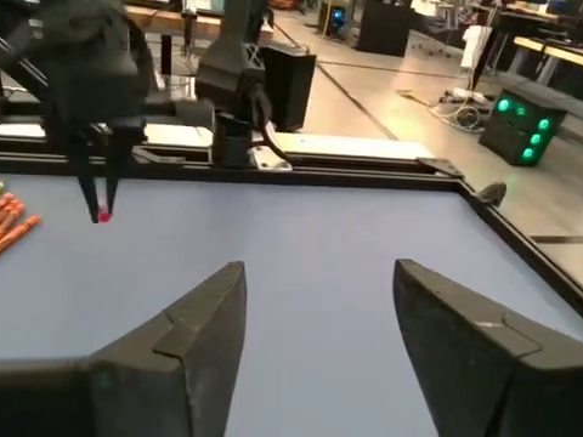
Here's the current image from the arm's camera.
[request] Identify whether the orange crayon seen at (13, 208) is left or right of the gripper in the image.
[reply] left
[request] Please estimate how far the orange crayon seen at (13, 208) lies ahead of the gripper tips along its pointing axis. (Unit: millimetres) No need to be exact.
[reply] 299 mm
